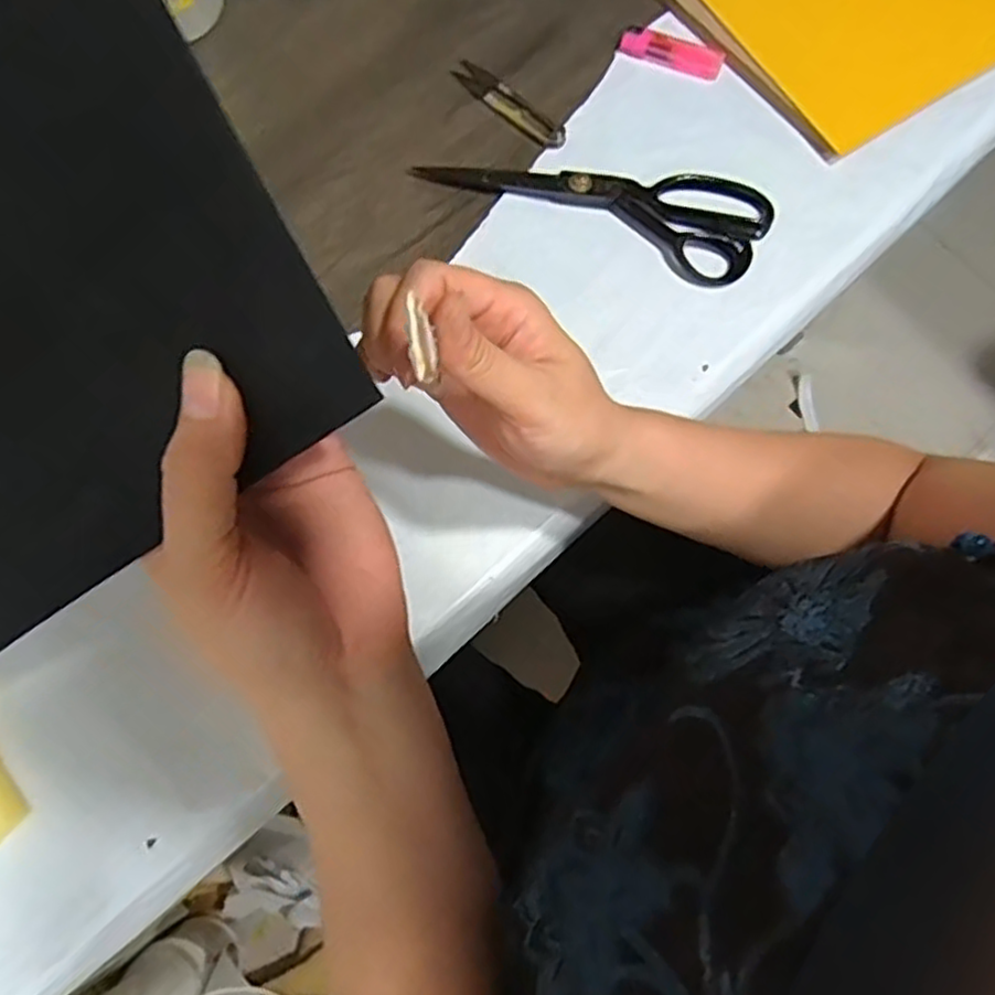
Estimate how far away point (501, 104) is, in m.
0.548
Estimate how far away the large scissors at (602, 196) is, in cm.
52.7
